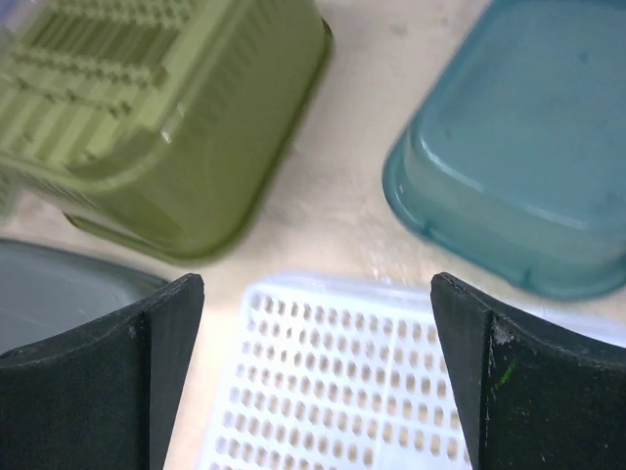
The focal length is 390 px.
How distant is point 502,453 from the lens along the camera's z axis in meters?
0.093

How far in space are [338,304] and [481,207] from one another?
0.149 meters

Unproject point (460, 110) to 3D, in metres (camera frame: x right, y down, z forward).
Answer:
(0.143, -0.132, 0.388)

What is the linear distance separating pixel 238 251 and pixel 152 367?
312 millimetres

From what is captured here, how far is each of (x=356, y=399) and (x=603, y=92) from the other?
40.0 cm

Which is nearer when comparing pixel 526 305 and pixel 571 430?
pixel 571 430

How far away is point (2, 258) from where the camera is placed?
1.301 feet

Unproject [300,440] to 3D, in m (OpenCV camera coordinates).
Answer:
(-0.012, 0.125, 0.239)

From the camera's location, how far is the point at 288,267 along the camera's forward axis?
1.293 feet

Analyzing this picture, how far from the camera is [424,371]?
23.9 cm

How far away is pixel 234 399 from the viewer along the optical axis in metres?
0.257

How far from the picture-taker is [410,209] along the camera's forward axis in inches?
15.13

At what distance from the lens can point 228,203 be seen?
0.386m

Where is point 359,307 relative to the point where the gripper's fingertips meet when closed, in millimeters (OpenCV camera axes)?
(28, 30, 113)

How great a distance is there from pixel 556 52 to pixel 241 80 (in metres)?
0.344

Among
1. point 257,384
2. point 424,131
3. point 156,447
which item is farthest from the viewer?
point 424,131

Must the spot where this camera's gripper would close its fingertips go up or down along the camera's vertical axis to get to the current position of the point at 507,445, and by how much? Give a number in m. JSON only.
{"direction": "down", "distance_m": 0.033}

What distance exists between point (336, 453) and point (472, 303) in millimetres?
170

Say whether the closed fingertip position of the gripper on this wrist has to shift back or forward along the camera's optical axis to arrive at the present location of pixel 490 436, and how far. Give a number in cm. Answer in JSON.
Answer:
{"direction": "back", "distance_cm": 5.1}

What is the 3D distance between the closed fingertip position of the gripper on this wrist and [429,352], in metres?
0.130

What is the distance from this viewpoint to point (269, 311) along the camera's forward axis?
10.86 inches

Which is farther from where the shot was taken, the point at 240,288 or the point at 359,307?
the point at 240,288

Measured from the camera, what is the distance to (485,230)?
0.340m

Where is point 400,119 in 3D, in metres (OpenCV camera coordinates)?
(0.091, -0.135, 0.431)

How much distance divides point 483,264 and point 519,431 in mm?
287

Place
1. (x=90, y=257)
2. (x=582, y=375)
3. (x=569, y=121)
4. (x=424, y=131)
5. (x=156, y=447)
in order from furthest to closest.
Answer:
(x=90, y=257)
(x=569, y=121)
(x=424, y=131)
(x=156, y=447)
(x=582, y=375)

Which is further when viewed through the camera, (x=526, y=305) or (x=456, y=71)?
(x=456, y=71)
